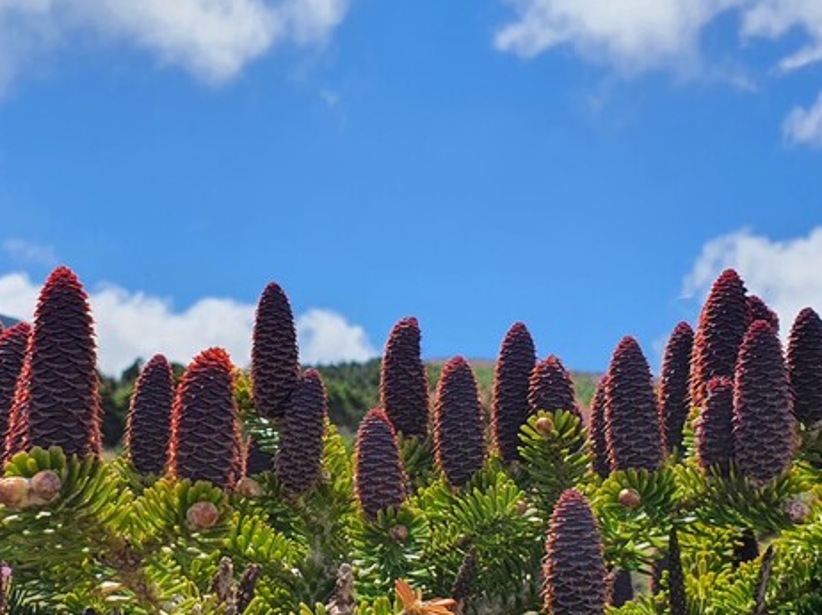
Input: To grasp the upright pine cone at <59, 375>, what opening width is needed?
Output: 2.3cm
Input: What depth does the camera see the upright pine cone at <59, 375> at?
Output: About 38.3cm from the camera.
Input: How long is the upright pine cone at <59, 375> in actual size?
Output: I'd guess 5.7cm.
